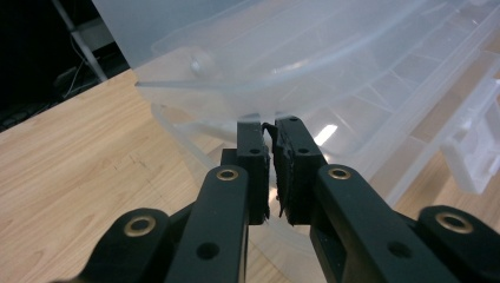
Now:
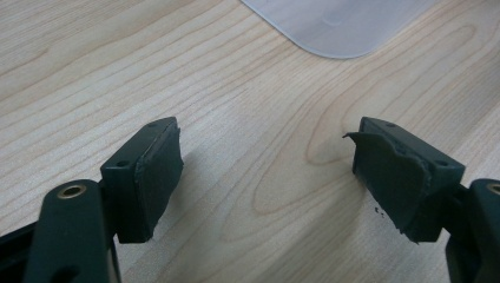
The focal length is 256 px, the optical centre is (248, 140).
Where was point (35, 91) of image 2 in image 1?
out of view
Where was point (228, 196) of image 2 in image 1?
out of view
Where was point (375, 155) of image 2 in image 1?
on the gripper
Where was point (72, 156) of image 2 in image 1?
out of view
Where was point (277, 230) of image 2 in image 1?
out of view
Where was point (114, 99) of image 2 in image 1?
out of view
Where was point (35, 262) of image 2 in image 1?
on the gripper
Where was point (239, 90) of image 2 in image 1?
out of view
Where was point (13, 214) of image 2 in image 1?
out of view
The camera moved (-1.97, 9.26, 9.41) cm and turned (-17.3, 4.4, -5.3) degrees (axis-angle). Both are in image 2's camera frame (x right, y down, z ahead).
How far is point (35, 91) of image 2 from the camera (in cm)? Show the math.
Same point in image 1: out of view, so can't triangulate
Depth by eye ≈ 11.9 cm
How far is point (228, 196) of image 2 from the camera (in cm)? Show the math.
Same point in image 1: out of view, so can't triangulate
Depth by eye ≈ 9.9 cm
